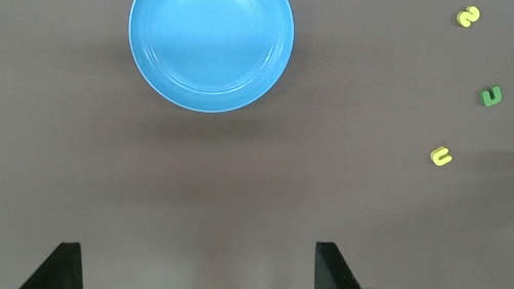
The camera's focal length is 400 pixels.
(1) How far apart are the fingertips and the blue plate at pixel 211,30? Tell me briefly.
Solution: approx 360 millimetres
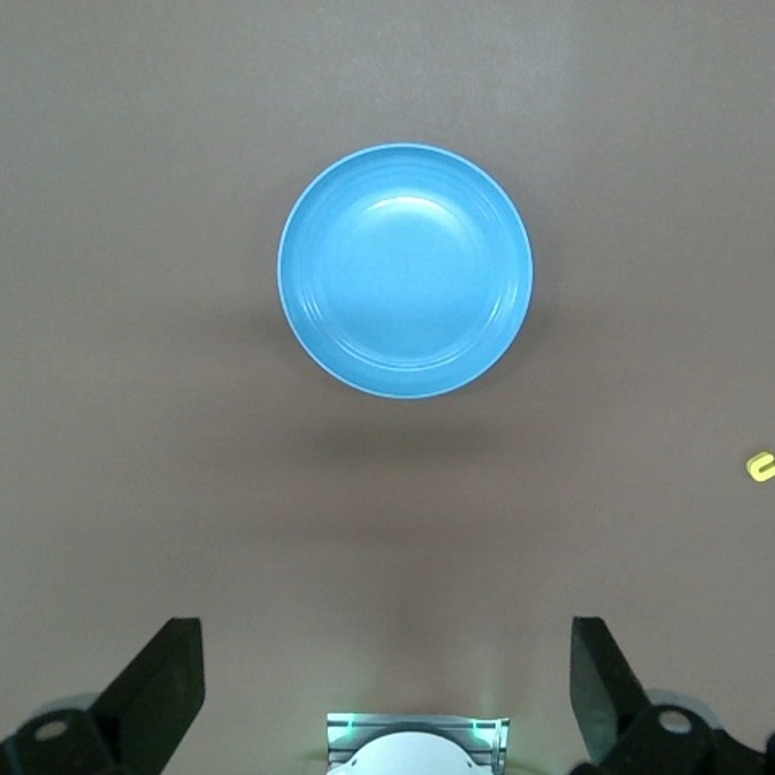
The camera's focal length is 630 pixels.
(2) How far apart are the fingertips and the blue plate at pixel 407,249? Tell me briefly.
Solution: approx 376 millimetres
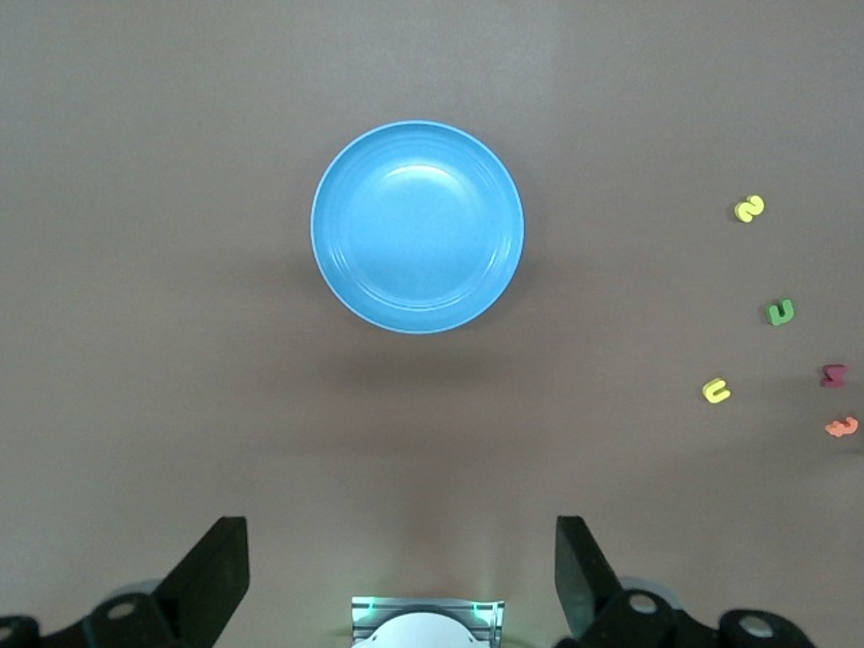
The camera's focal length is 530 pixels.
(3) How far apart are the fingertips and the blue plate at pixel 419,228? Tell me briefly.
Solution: approx 374 millimetres
